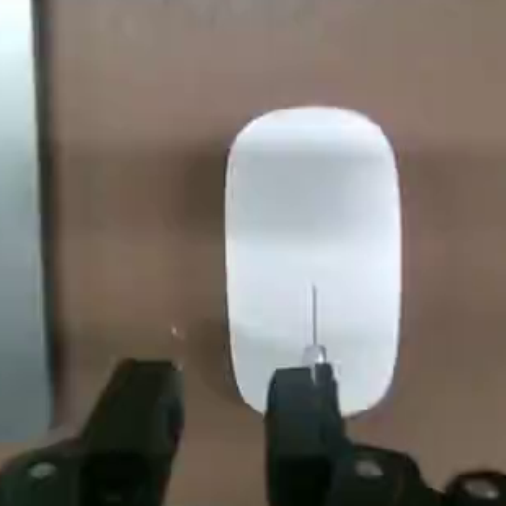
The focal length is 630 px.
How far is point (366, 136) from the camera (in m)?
0.217
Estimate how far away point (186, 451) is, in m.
0.242
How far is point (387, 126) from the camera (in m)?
0.223
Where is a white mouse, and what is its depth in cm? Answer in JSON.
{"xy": [312, 172], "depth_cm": 21.5}
